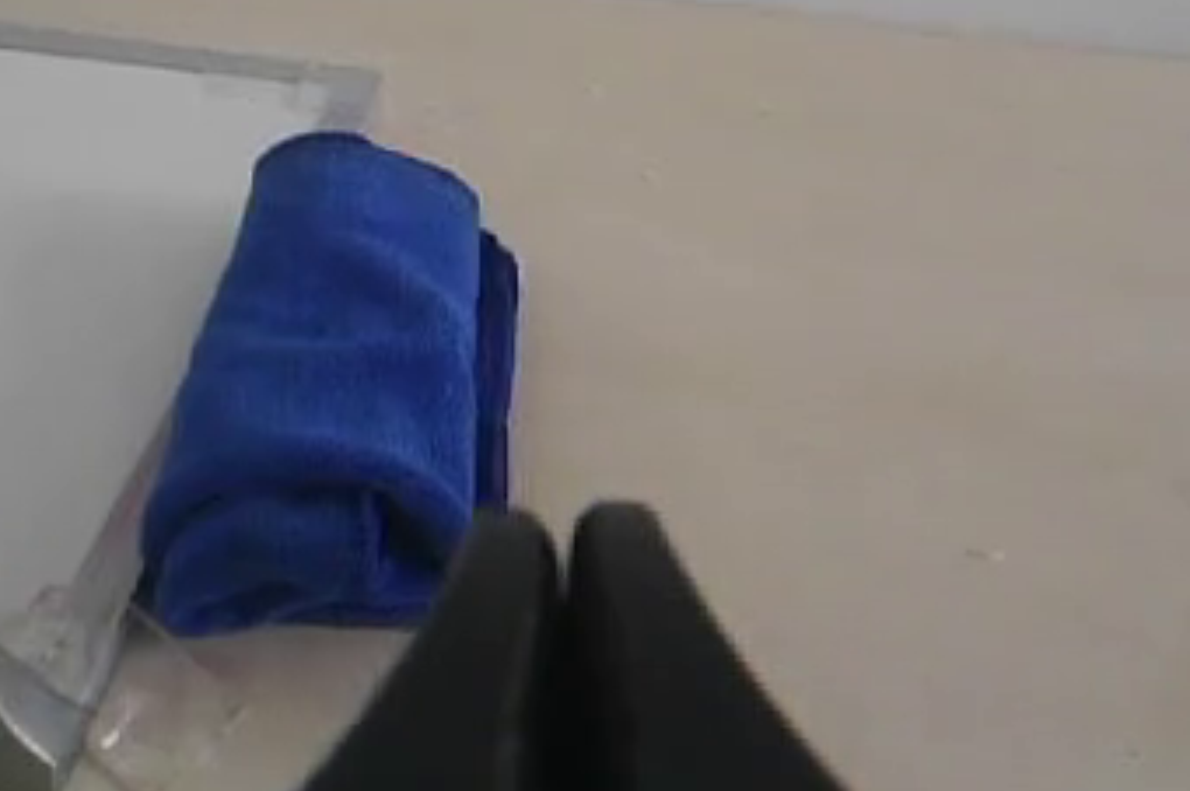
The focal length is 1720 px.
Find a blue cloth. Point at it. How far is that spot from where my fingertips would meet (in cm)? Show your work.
Where the fingertips would meet: pixel (572, 628), depth ≈ 12.0 cm
Blue cloth: pixel (341, 414), depth ≈ 38.5 cm
Forward = object depth − fingertip depth = 38.5 − 12.0 = 26.5 cm
Right of the fingertips ≈ -5.3 cm
Down from the fingertips ≈ 2.3 cm
Distance = √(forward² + right² + down²) = √(26.5² + (-5.3)² + 2.3²) = 27.1 cm
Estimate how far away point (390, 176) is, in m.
0.471
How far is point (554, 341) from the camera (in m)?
0.477
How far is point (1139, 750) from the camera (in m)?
0.368
